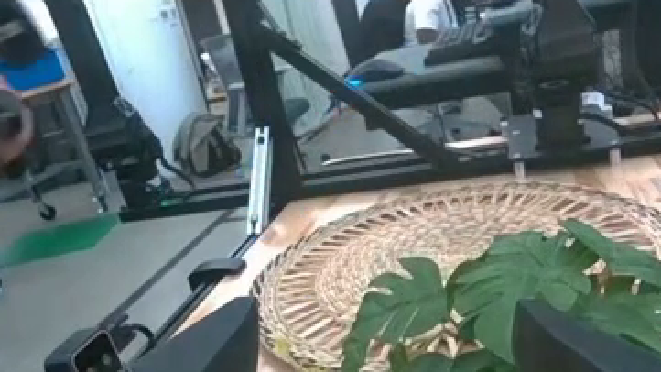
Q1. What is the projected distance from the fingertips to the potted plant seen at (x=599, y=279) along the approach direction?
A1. 4.6 inches from the fingertips.

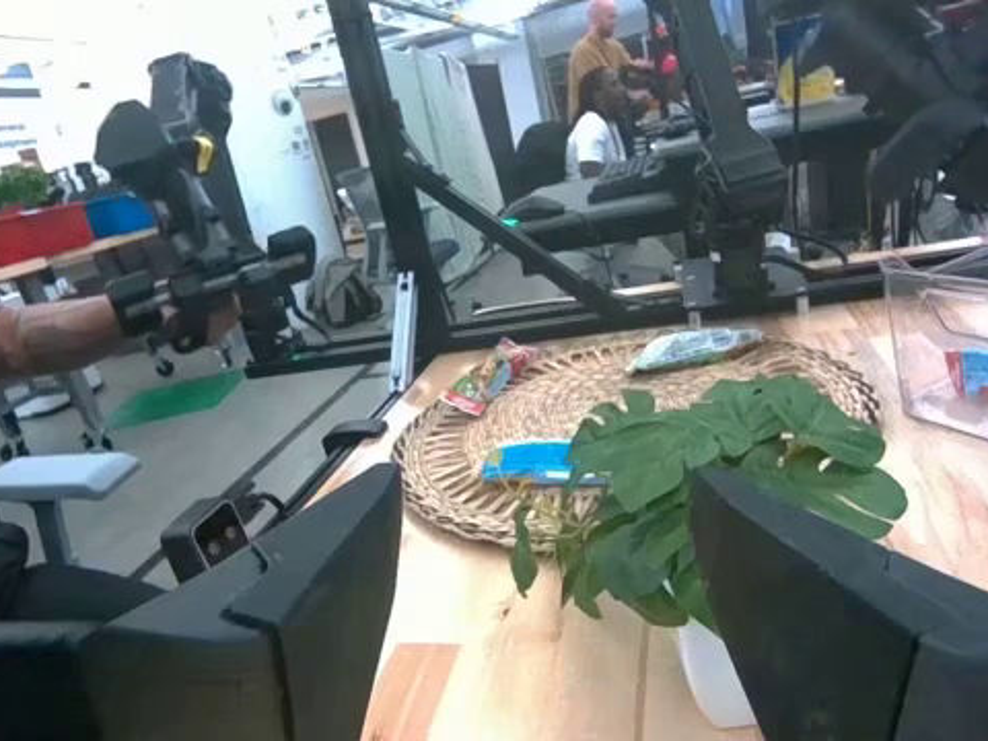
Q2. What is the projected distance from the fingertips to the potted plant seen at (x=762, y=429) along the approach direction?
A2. 4.7 inches from the fingertips.

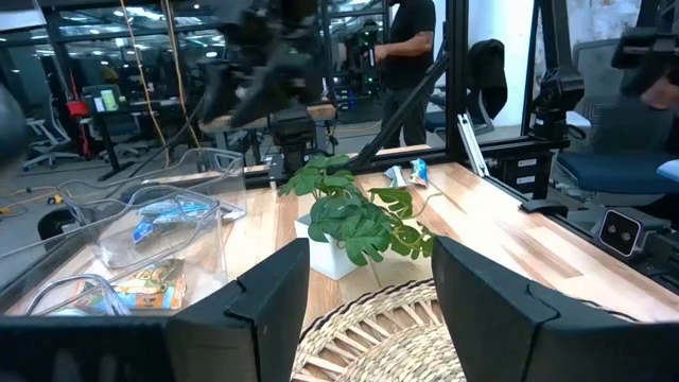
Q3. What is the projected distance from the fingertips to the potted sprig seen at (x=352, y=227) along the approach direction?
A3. 8.1 inches from the fingertips.

